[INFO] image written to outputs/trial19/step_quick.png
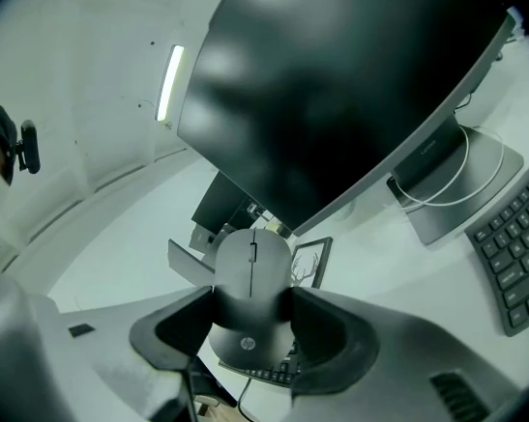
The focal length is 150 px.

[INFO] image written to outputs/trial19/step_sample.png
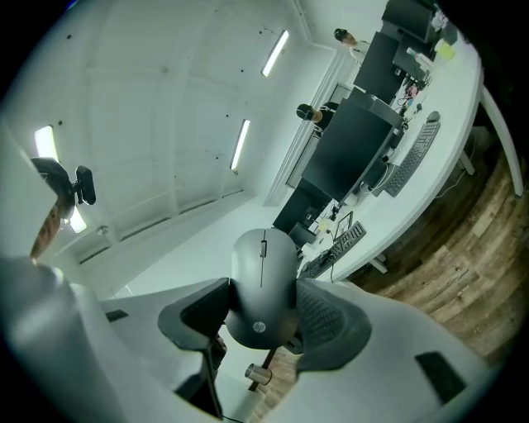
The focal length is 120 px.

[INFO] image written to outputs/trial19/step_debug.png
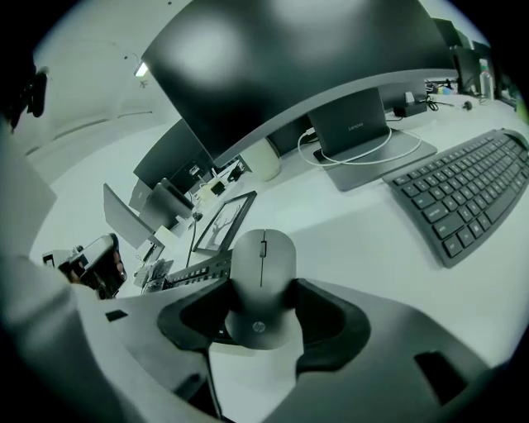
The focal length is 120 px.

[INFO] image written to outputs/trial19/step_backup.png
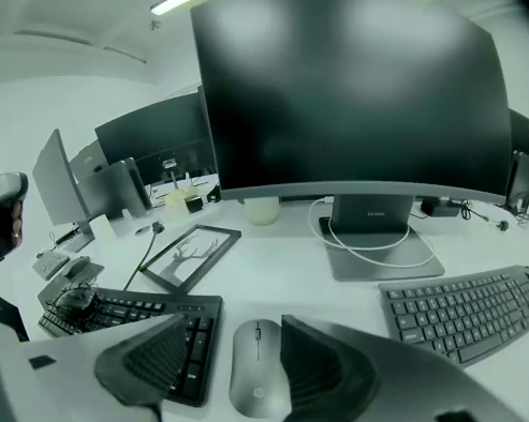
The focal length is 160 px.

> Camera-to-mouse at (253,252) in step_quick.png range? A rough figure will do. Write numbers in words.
Eleven centimetres.
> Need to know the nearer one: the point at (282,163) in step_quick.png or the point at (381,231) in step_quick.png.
The point at (282,163) in step_quick.png.
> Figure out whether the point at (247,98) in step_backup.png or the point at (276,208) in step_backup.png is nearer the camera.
The point at (247,98) in step_backup.png.
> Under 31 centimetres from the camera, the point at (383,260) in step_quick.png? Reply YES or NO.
YES.
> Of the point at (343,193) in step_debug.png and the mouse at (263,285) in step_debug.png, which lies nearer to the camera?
The mouse at (263,285) in step_debug.png.
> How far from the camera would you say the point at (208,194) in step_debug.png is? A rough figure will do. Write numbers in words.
Forty-four centimetres.
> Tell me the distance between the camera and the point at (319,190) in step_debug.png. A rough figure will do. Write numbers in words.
Twenty-one centimetres.
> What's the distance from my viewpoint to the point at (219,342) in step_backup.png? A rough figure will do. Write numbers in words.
Fifteen centimetres.
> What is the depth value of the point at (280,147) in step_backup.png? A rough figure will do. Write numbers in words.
Twenty centimetres.
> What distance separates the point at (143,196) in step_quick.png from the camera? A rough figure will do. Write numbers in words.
Two hundred nine centimetres.
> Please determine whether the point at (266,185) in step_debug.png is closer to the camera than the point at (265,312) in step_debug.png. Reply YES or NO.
NO.
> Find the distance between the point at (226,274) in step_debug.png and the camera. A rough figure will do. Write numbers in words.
Seventeen centimetres.
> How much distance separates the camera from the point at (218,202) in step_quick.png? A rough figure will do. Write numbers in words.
Eighty-seven centimetres.
